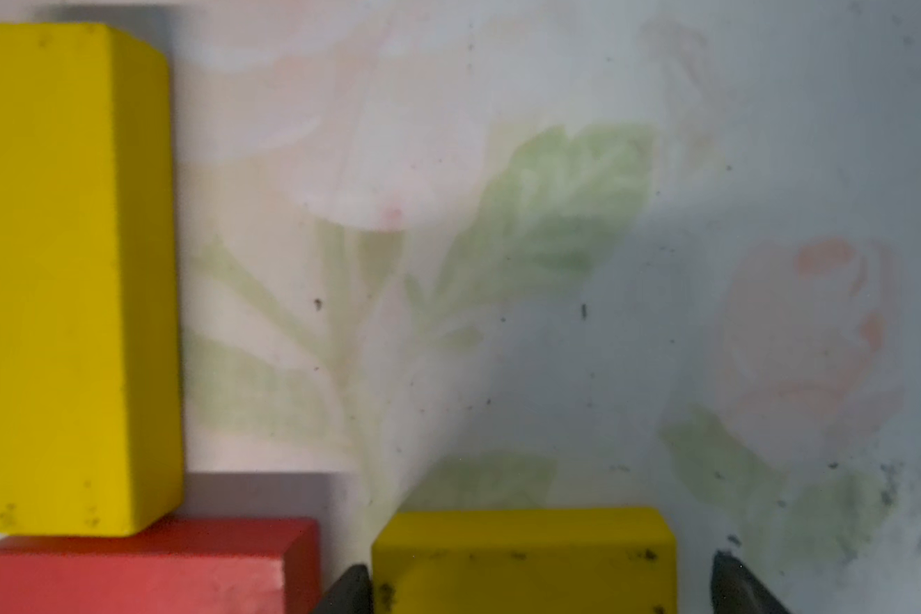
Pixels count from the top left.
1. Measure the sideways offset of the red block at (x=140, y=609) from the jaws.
Best guess: 7.7 centimeters left.
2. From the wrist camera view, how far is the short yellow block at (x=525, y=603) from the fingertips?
Looks like 0.7 centimeters.
